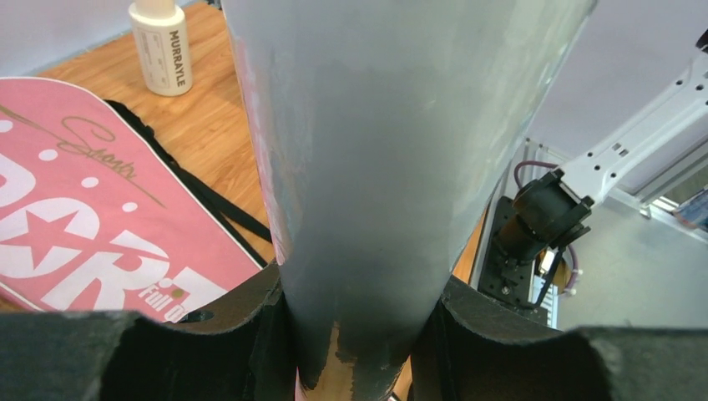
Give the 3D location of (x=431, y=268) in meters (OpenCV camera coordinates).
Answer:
(0.015, 0.014, 0.077)

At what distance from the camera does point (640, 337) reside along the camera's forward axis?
0.108ft

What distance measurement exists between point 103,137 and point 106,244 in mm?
165

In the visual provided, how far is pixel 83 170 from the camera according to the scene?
444mm

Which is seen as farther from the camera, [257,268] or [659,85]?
[659,85]

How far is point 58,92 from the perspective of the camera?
0.493 metres

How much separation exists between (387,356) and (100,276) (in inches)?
15.30

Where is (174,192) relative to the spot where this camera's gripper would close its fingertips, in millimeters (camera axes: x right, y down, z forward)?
(-236, -32, 309)

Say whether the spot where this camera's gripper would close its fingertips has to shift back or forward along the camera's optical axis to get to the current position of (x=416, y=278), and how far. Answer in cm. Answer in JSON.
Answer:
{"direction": "back", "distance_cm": 7.1}

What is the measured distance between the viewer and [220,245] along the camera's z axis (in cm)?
43.2

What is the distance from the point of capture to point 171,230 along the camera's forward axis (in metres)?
0.426

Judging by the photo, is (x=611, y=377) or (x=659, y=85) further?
(x=659, y=85)

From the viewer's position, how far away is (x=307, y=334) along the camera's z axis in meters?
0.097

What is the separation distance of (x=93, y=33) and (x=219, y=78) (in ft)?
0.733

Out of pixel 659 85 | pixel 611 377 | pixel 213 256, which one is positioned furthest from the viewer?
pixel 659 85

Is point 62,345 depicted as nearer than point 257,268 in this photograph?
Yes

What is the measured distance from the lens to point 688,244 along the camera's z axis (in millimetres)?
683

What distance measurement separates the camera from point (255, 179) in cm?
52.0

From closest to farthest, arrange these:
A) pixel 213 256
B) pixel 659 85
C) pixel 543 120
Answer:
pixel 213 256
pixel 659 85
pixel 543 120

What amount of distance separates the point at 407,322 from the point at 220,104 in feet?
1.933

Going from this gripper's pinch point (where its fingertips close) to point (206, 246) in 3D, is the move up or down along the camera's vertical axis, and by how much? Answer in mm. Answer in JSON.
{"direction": "down", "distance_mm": 33}

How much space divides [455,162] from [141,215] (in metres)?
0.463

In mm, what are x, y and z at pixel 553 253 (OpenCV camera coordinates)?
(308, 79, 574)

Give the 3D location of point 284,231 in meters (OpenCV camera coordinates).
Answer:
(-0.016, 0.006, 0.076)

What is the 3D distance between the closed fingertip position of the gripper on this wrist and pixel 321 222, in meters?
0.083

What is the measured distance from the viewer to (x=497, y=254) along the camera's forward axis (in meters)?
0.538

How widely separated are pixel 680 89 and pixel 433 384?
1.558 ft
